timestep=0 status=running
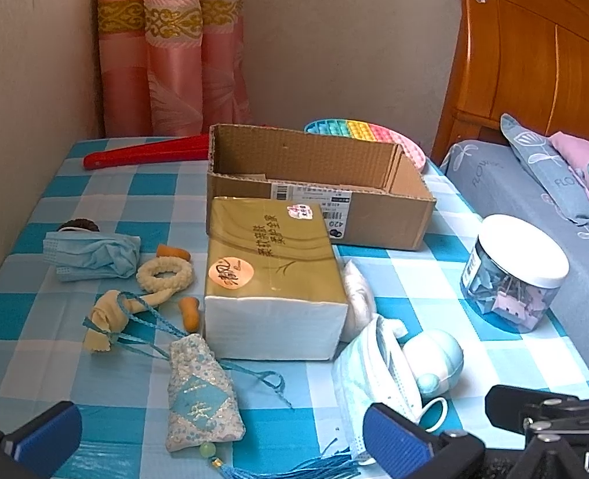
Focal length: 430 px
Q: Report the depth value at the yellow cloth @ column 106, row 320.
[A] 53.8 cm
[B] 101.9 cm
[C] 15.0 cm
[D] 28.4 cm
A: D
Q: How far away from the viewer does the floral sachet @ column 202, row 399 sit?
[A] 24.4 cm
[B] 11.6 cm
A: A
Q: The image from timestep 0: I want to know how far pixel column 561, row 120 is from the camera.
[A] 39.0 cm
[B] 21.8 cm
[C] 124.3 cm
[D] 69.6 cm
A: C
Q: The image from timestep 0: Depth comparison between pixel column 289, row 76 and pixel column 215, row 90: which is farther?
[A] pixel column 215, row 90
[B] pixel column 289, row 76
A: B
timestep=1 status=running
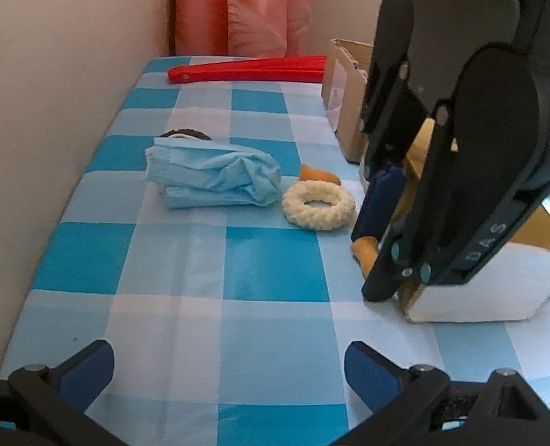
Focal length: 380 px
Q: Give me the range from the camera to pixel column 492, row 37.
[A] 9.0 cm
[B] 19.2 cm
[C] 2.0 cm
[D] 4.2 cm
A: A
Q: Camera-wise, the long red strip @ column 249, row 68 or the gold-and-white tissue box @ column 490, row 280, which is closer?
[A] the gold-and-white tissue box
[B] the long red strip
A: A
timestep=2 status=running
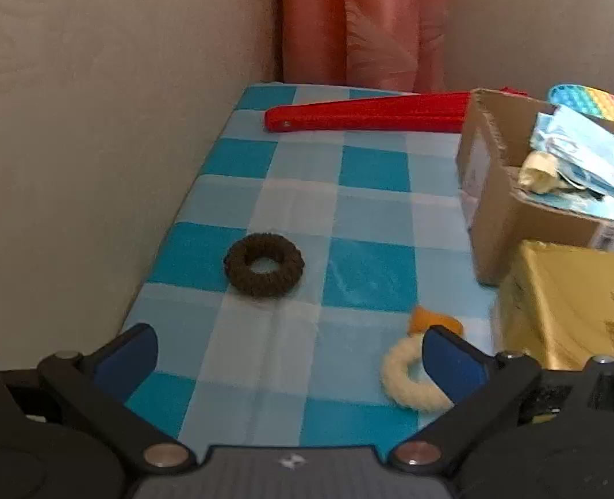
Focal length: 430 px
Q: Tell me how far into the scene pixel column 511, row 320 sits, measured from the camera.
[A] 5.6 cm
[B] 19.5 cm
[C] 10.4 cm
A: B
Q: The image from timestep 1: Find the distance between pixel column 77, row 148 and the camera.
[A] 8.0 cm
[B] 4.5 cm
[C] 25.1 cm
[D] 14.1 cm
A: C
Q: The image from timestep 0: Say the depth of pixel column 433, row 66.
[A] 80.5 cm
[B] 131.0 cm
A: B
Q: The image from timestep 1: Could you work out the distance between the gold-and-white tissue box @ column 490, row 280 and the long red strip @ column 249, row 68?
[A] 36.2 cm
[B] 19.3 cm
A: A
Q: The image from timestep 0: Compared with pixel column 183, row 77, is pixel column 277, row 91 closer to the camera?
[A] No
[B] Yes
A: A
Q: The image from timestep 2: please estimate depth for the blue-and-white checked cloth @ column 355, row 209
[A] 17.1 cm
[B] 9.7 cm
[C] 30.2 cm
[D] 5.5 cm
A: C
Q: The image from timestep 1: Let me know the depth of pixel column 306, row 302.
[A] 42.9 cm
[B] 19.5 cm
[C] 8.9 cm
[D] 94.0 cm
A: B
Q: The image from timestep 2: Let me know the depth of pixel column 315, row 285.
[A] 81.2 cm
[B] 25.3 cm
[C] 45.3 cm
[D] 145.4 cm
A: B
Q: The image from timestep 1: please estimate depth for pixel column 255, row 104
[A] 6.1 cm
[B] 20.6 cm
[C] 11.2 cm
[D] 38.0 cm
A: D
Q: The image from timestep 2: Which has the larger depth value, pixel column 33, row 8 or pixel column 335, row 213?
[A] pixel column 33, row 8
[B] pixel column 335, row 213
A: B
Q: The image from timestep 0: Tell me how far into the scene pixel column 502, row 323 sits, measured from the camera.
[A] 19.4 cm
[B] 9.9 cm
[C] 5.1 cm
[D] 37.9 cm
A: D
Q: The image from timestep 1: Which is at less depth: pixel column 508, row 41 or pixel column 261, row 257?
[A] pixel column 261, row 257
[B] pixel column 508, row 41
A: B
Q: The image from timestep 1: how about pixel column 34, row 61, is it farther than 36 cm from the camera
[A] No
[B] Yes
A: A
